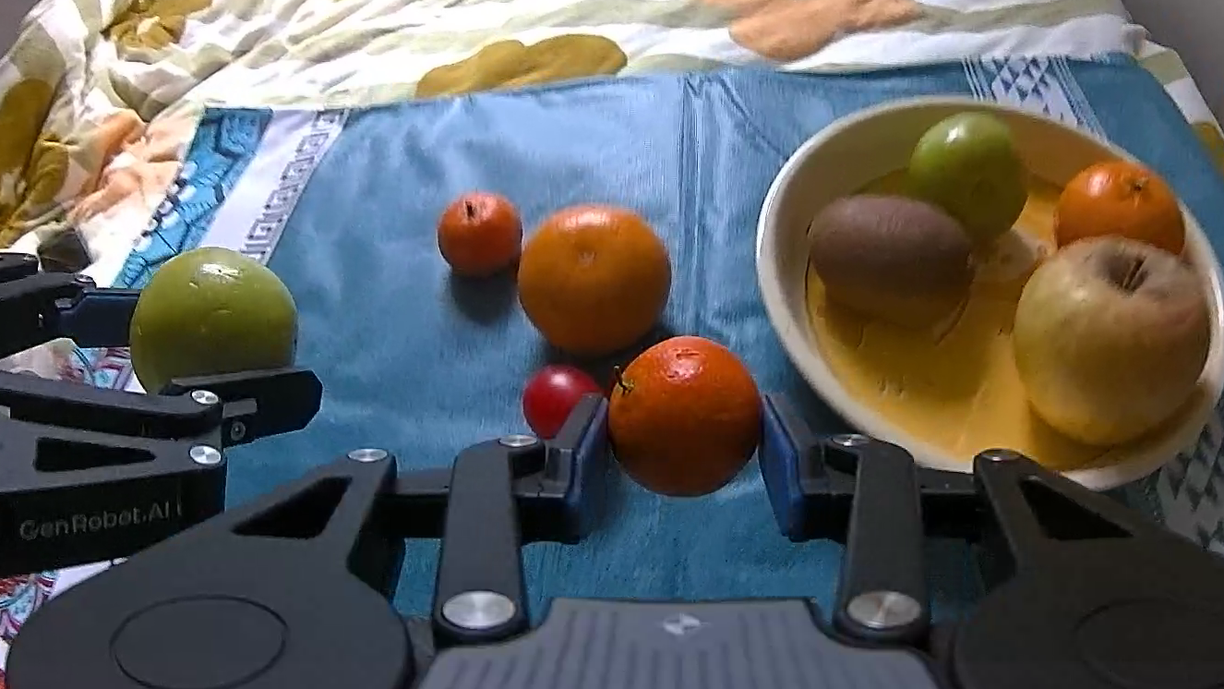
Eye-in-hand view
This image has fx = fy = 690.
A horizontal scan of the image sees the russet apple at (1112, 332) before the kiwi. At which edge, right or left, does the scan finish?
Left.
If someone pokes the right side of the russet apple from the camera's perspective, does it slide closer or farther with respect to the kiwi?
Closer.
